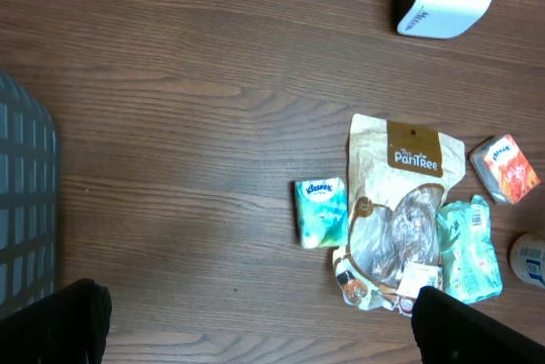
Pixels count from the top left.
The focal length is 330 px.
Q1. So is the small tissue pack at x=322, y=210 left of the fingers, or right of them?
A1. right

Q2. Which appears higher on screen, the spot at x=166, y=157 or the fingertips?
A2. the spot at x=166, y=157

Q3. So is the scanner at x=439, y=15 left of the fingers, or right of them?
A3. right

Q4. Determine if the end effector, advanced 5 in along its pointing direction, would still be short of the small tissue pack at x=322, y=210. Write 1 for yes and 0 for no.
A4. 1

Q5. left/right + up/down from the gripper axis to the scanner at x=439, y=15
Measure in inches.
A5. right 8.2 in and up 3.2 in

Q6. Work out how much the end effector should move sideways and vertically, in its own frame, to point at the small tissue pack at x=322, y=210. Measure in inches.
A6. right 2.8 in and down 4.5 in

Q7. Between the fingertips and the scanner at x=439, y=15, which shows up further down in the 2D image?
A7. the fingertips

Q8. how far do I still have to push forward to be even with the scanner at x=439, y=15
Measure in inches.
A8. approximately 13.8 in

